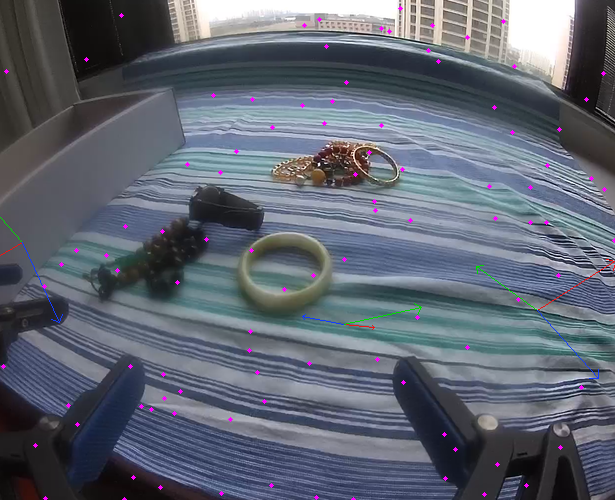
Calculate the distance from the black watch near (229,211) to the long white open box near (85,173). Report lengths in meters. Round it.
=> 0.20 meters
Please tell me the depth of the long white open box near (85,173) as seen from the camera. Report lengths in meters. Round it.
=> 0.28 meters
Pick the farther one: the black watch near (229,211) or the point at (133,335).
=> The black watch near (229,211)
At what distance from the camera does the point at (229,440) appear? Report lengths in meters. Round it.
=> 0.16 meters
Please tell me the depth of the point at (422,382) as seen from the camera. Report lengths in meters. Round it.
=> 0.09 meters
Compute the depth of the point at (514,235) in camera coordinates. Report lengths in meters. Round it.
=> 0.29 meters
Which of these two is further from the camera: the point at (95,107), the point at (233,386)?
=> The point at (95,107)
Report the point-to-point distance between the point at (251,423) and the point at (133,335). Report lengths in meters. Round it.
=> 0.12 meters
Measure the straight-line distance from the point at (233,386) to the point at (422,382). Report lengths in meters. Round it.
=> 0.14 meters
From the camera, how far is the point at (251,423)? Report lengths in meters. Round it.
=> 0.16 meters
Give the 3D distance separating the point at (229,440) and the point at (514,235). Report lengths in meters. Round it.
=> 0.34 meters
